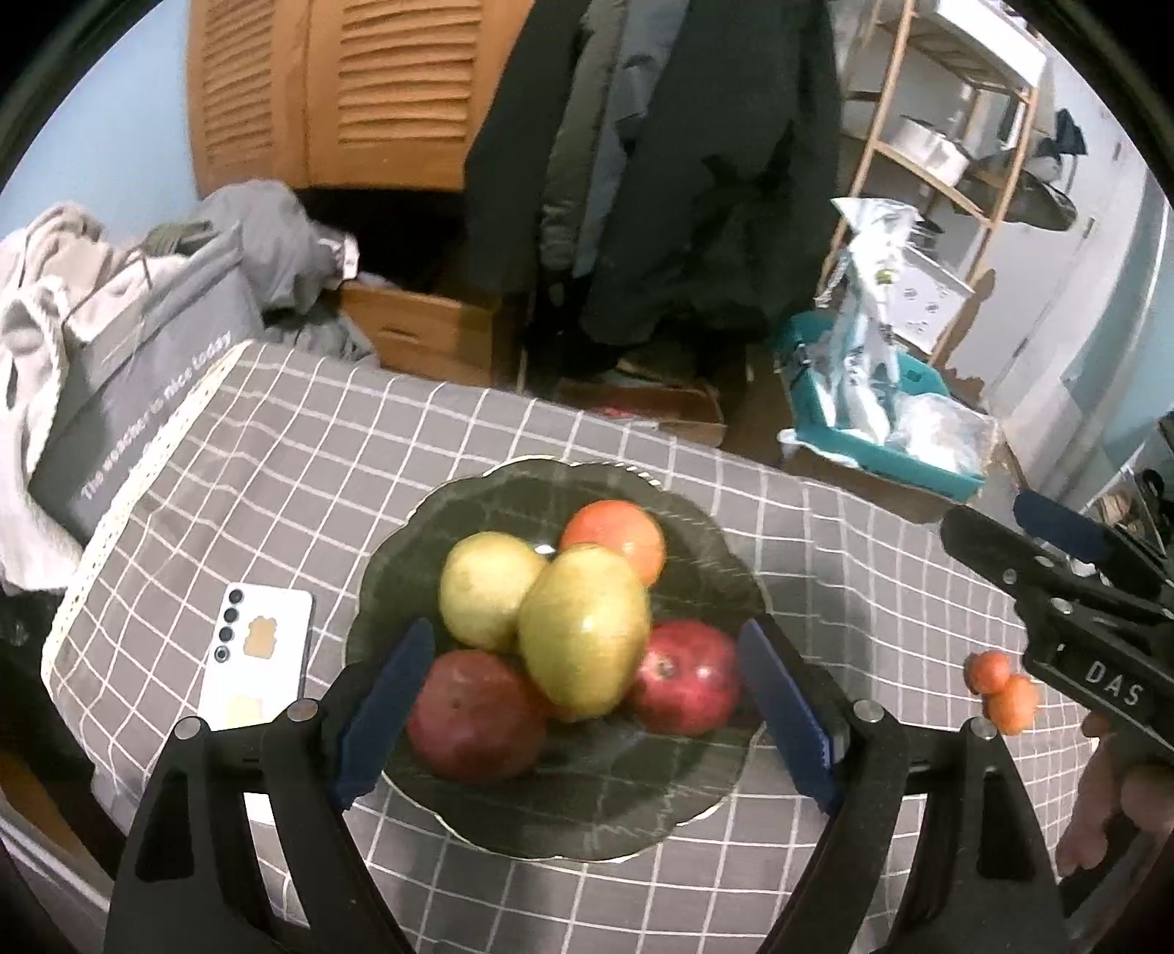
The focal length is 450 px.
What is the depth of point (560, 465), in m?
0.32
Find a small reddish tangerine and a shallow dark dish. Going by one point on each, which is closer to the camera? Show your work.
Small reddish tangerine: pixel (617, 525), depth: about 26.7 cm
Shallow dark dish: pixel (609, 789), depth: about 22.7 cm
Depths: 22.7 < 26.7
Closer to the camera: shallow dark dish
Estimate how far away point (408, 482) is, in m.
0.33
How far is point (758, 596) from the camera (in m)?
0.26
